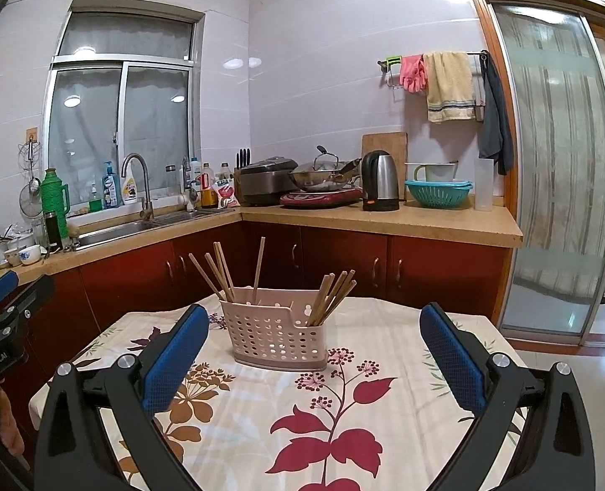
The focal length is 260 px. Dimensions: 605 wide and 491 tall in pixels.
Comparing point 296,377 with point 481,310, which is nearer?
point 296,377

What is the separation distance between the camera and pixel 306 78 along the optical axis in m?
1.41

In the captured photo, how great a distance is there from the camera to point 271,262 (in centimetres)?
115.7

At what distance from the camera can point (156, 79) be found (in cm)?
132.2

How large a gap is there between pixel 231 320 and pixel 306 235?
588mm

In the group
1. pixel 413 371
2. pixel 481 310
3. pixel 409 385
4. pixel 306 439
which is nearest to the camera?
pixel 306 439

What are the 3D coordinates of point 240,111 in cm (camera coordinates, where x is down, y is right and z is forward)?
(-101.2, -48.2, 173.9)

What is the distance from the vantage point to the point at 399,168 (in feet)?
3.86

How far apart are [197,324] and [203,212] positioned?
1322 mm

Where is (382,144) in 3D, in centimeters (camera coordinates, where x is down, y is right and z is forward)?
(-52.1, 41.3, 121.9)

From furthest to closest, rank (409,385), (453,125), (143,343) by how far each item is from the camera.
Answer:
(453,125) > (143,343) > (409,385)

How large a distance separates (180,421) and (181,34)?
2.31 m

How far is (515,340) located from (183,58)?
3033 mm

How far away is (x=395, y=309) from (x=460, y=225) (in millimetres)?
312

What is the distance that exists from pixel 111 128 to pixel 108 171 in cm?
32.7

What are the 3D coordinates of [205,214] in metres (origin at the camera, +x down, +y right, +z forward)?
(-0.146, -0.476, 1.197)

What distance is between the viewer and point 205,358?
48.6 cm

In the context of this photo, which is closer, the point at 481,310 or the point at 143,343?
the point at 143,343

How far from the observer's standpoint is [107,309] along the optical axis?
29.25 inches

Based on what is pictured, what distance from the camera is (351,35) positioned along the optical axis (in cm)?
112.9

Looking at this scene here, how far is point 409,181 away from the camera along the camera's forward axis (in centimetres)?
97.3

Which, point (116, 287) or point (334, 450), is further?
point (116, 287)

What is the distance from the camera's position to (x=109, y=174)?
1108mm
